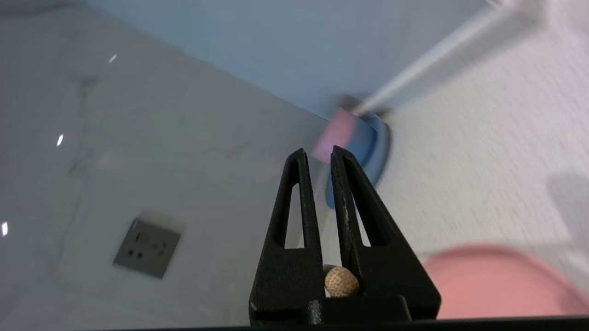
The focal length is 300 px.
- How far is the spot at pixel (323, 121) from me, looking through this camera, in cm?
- Somewhere near 71.7 cm.
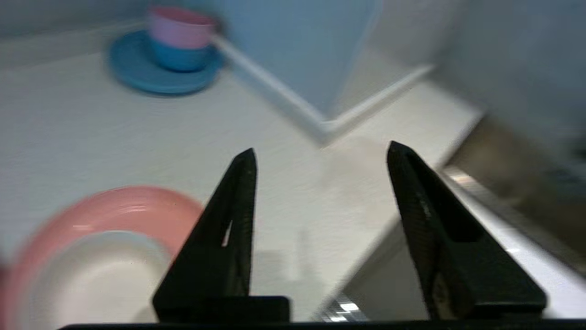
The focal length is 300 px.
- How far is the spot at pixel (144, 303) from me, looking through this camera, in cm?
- Somewhere near 29.9 cm.
